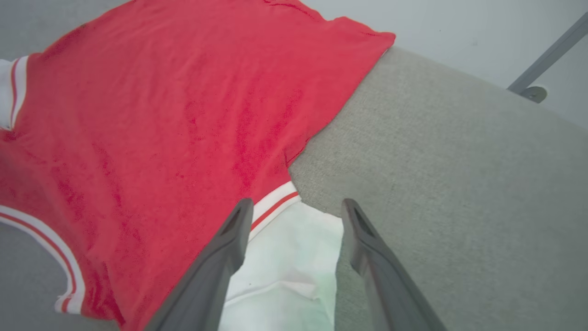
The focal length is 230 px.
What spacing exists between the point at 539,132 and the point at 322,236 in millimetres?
296

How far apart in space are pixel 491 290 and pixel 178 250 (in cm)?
25.4

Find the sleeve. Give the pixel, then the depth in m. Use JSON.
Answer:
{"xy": [289, 257], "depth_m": 0.175}

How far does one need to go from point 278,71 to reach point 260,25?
0.092 m

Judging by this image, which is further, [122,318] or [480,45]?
[480,45]

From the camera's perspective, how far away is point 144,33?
11.08 inches

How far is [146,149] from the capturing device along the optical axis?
0.705 ft

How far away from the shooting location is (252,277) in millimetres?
170

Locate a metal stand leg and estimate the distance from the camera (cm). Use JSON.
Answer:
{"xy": [542, 60], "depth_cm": 37.3}

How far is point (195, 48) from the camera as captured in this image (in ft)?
0.898

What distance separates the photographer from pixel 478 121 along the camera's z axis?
0.251m

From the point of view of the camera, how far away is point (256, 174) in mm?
202

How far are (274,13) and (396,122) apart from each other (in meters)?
0.233

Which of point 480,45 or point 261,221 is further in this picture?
point 480,45

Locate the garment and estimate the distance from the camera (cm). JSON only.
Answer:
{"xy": [161, 115], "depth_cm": 23.0}

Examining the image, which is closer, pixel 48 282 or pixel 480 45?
pixel 48 282

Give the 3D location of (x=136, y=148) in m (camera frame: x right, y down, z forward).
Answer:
(-0.149, -0.016, 0.215)

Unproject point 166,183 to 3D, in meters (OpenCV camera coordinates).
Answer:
(-0.112, 0.016, 0.202)

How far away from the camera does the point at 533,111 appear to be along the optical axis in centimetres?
27.0

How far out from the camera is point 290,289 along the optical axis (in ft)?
0.550
